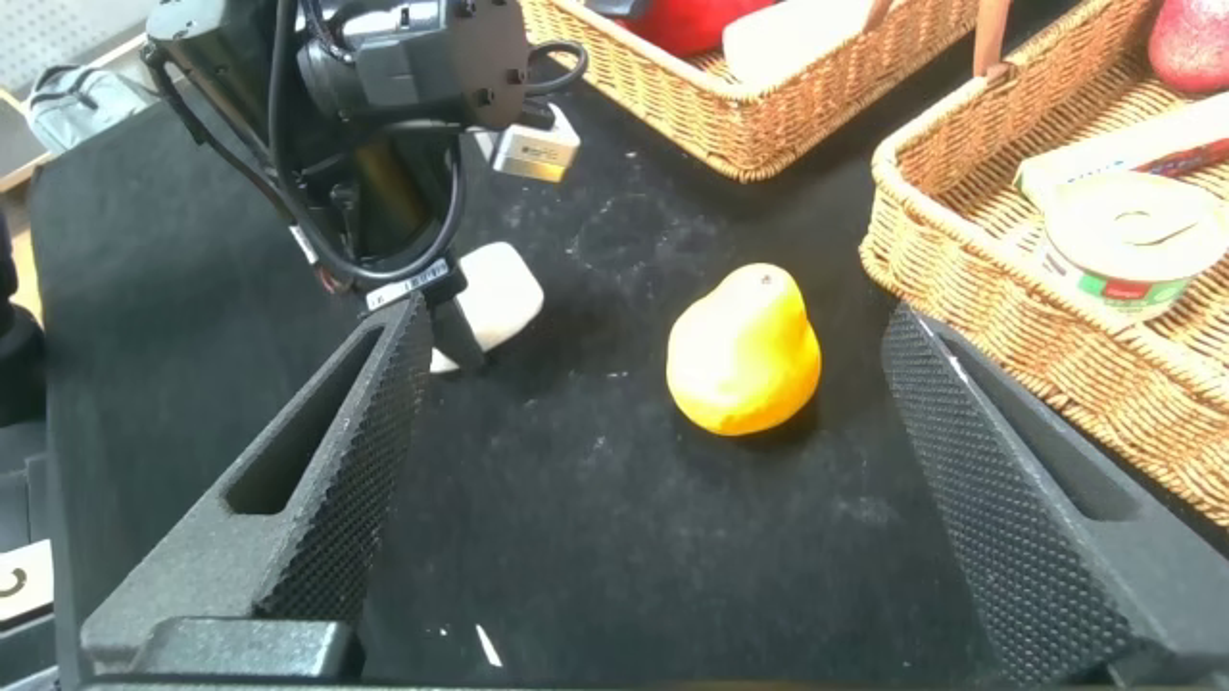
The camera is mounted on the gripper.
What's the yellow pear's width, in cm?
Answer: ~7.0 cm.
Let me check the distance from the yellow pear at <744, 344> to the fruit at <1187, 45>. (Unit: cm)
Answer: ~30.6 cm.
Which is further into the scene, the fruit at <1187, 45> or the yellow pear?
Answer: The fruit.
